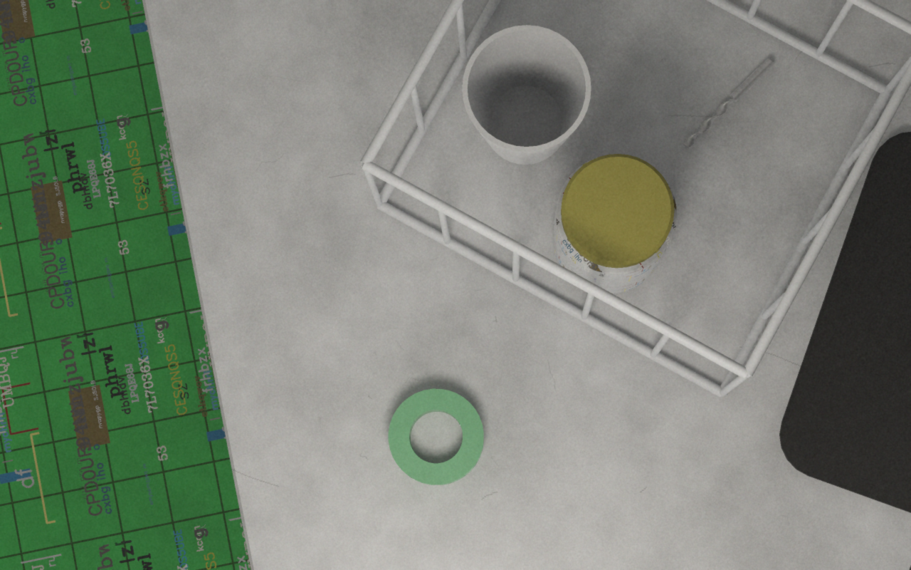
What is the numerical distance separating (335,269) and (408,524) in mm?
161

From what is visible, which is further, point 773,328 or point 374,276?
point 374,276

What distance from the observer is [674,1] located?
143.2 centimetres

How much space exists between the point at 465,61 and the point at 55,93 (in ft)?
3.413

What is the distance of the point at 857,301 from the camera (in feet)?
4.587

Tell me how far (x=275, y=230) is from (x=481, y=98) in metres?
0.153

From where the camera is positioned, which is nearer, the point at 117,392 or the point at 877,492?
the point at 877,492

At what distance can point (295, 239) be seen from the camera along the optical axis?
4.660ft

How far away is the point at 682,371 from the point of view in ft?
4.589

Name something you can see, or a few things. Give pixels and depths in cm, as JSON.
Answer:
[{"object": "jar", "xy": [614, 221], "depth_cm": 129.3}, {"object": "cup", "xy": [526, 92], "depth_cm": 142.4}]

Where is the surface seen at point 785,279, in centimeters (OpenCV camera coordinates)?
(19.9, -0.3, 140.4)

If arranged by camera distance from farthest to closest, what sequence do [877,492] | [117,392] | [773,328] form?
[117,392] → [877,492] → [773,328]

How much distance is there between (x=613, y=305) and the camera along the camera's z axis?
125.9 cm

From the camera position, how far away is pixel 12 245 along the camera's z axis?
236.1 cm

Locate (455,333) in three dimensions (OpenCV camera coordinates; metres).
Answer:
(0.000, 0.029, 1.412)

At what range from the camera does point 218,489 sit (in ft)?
7.636

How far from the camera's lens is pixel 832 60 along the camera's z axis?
1.418m

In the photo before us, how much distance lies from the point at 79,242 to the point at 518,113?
1.030m
